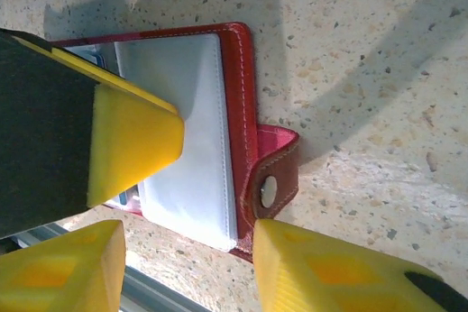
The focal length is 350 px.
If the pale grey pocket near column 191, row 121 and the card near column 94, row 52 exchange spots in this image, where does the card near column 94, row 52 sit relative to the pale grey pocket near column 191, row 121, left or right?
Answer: right
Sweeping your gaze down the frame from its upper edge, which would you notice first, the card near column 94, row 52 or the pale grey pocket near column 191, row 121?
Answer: the card
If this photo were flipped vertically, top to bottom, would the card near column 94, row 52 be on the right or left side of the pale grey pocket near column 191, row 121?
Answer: left
